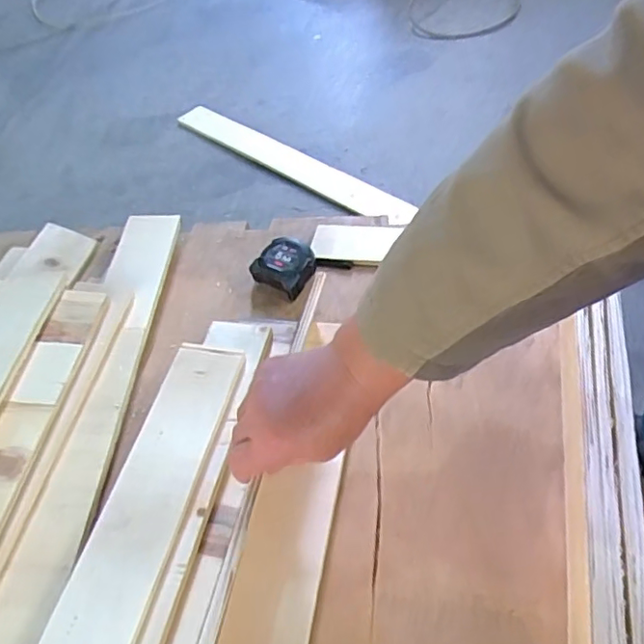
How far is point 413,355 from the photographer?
0.384m

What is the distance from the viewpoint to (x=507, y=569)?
1.497 ft

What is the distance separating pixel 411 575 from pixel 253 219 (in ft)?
2.550

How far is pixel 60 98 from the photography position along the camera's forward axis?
4.538ft

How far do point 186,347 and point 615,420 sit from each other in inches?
15.87

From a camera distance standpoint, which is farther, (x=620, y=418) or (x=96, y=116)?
(x=96, y=116)

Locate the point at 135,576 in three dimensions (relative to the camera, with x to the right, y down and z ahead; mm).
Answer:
(-151, 207, 463)

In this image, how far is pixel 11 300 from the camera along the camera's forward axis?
2.082ft

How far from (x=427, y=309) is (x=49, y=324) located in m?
0.446

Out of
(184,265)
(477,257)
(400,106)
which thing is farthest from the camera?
(400,106)

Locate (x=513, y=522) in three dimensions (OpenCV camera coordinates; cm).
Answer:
(15.9, 16.6, 47.6)

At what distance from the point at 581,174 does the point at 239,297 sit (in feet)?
1.539

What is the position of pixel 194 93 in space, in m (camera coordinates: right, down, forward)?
(-0.309, -0.553, 1.381)

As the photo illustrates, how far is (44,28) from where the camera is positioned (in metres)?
1.734

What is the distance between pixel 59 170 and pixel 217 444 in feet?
3.233

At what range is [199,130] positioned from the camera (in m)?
1.264

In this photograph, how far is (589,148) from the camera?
0.926ft

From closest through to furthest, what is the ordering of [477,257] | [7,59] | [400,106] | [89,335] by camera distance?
[477,257], [89,335], [400,106], [7,59]

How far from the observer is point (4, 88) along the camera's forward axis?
4.663 ft

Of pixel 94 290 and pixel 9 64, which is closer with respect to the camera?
pixel 94 290

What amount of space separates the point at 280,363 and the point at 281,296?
9.39 inches

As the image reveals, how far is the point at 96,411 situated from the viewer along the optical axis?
22.81 inches

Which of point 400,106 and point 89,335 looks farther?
point 400,106
